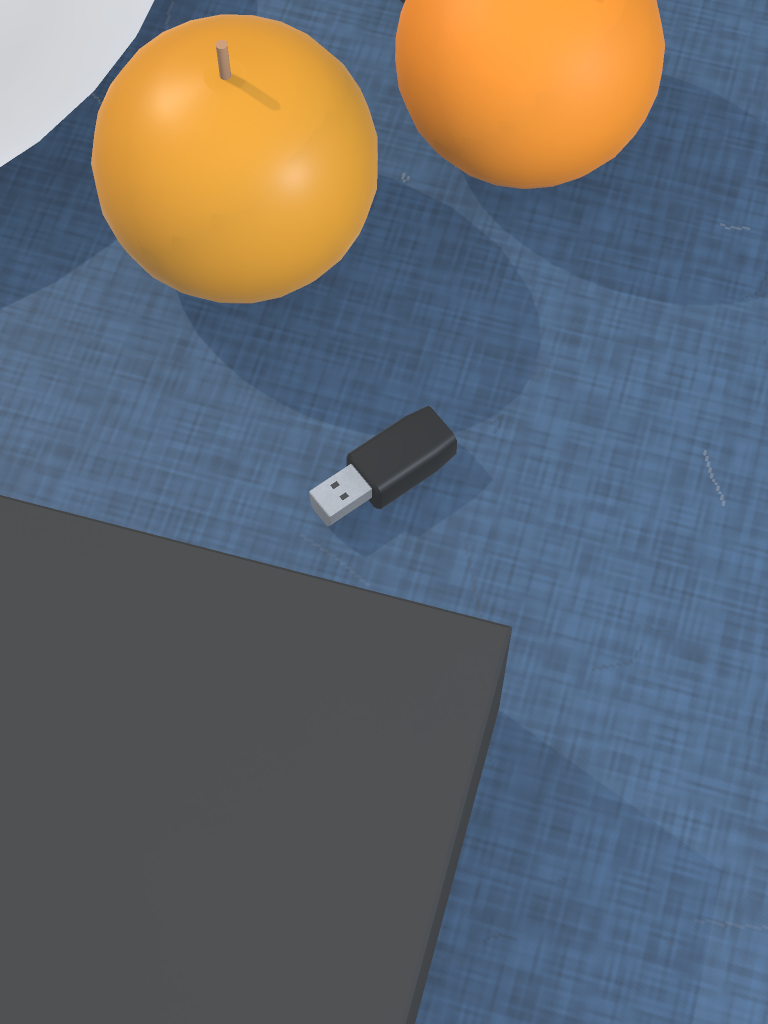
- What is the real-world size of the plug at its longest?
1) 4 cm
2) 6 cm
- 1
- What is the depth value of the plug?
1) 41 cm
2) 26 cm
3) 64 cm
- 1
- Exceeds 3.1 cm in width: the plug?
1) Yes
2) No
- 2
